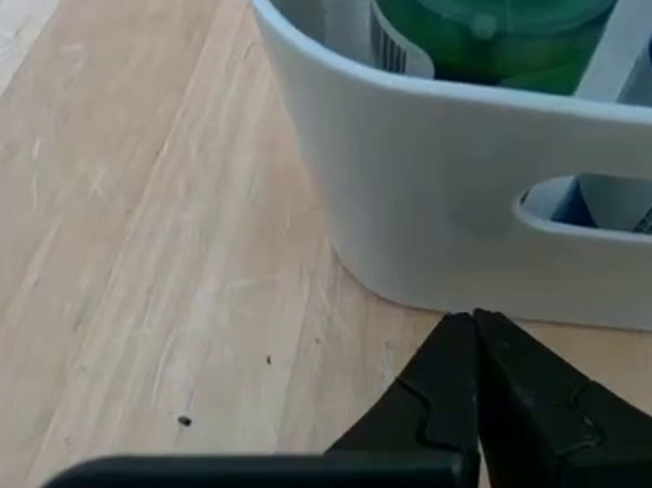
Query: is the camera less than 3 cm away from the spot at pixel 425,107
Result: No.
Query: is the camera less than 8 cm away from the spot at pixel 644,36
Result: No.
Query: is the camera less than 30 cm away from the spot at pixel 7,254
Result: Yes.
Query: is the camera less than 20 cm away from the spot at pixel 38,451
Result: Yes.
Query: is the camera less than 17 cm away from the spot at pixel 448,25
Result: Yes.
